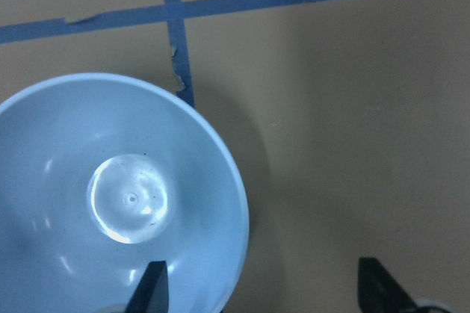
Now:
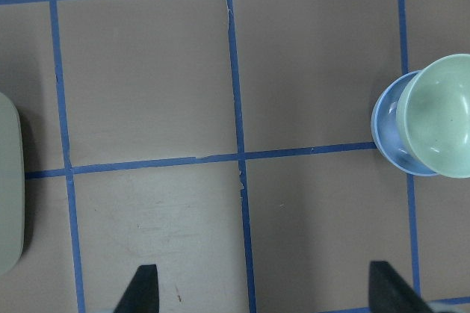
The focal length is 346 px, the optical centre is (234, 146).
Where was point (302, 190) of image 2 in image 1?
[326, 87]
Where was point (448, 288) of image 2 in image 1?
out of view
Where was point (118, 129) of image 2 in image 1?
out of view
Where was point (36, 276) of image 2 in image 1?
out of view
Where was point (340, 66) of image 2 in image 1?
out of view
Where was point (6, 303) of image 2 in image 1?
out of view
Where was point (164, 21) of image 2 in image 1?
out of view
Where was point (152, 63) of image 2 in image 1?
out of view
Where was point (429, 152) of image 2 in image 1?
out of view
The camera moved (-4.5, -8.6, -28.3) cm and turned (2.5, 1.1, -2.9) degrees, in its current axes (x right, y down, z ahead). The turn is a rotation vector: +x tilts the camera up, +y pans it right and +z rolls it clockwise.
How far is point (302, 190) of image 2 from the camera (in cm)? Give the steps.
Match in image 1: (326, 87)
Lens distortion: small
Without the rotation = (326, 87) rotated by (-2.5, -1.1, 2.9) degrees = (321, 107)
Parallax in y = 107 − 190 = -83 px
Pixels from centre = 107 − 146 = -39 px
Depth = (focal length × move down − pixels from centre × move ahead) / parallax = (346 × (-8.6) − (-39) × (-28.3)) / (-83) = (-2975.6 − 1103.7) / (-83) = -4079.3 / (-83) = 49.1 cm
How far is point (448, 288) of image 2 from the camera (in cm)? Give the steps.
Match in image 1: out of view, so can't triangulate
Depth by eye ≈ 50.3 cm
